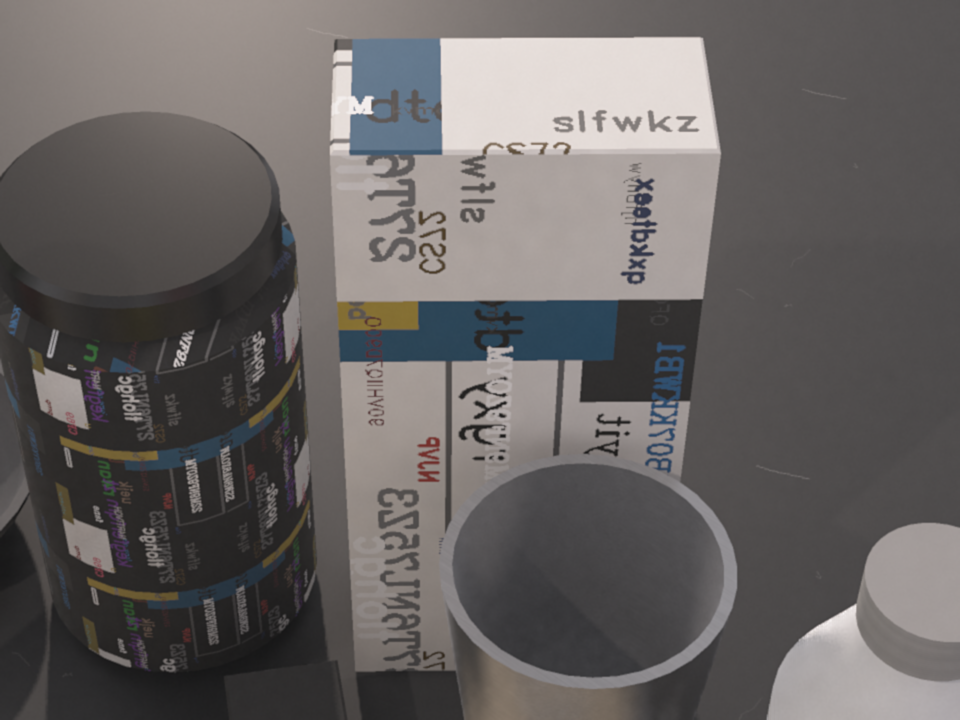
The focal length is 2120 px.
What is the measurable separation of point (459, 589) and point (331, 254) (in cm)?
22.8

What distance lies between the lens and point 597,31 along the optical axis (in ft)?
2.604

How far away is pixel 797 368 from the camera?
673 mm

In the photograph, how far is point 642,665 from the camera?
0.547 metres

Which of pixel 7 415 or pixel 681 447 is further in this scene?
pixel 7 415

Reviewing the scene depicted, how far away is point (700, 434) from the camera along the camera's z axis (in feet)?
2.143

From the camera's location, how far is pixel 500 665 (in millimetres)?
472

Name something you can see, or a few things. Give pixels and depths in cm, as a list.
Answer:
- jar (158, 387): 50.0 cm

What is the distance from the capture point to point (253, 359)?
51.2cm

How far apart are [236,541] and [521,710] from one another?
0.105 meters

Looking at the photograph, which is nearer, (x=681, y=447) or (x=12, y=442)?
(x=681, y=447)

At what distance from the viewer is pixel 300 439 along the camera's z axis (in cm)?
55.6

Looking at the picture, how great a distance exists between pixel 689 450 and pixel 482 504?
157 millimetres

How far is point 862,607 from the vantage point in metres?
0.425

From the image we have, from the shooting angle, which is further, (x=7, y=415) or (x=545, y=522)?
(x=7, y=415)

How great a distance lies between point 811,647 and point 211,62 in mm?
404

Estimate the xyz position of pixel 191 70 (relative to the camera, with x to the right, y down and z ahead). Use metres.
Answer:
(-0.105, -0.106, 0.774)

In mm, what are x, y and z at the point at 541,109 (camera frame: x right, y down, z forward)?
(13, -55, 464)
